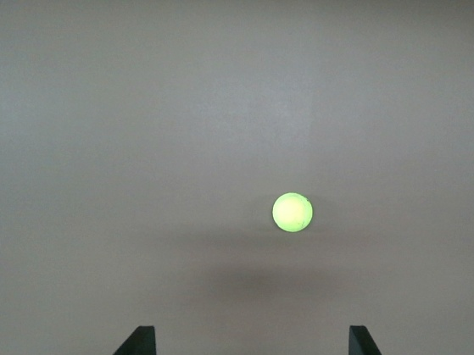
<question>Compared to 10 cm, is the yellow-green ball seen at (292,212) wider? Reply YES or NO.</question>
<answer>NO</answer>
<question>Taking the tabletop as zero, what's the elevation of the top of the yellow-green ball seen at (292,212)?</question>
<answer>4.3 cm</answer>
